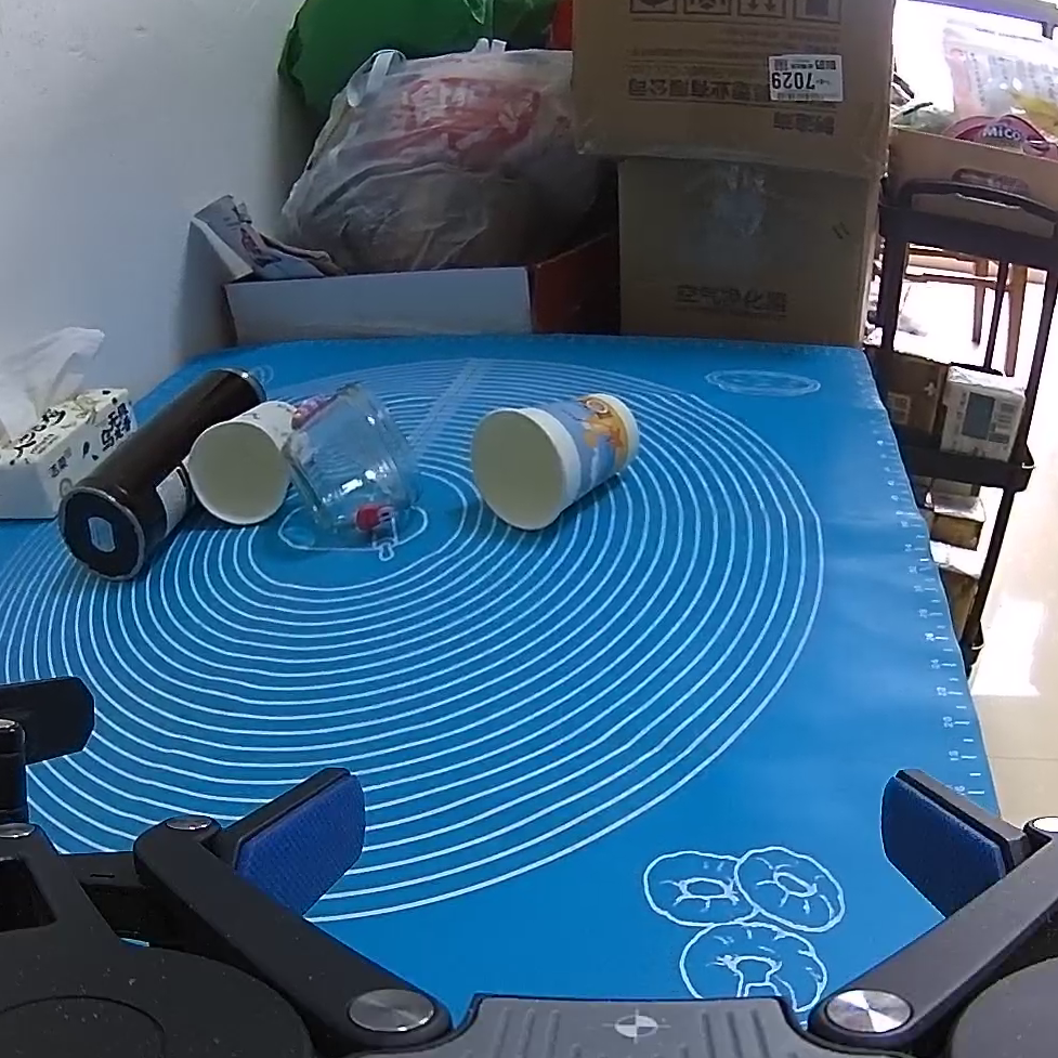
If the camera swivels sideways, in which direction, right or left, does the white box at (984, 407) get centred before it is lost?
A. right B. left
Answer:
A
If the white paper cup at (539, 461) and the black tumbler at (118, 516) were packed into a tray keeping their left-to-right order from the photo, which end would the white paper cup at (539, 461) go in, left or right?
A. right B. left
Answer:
A
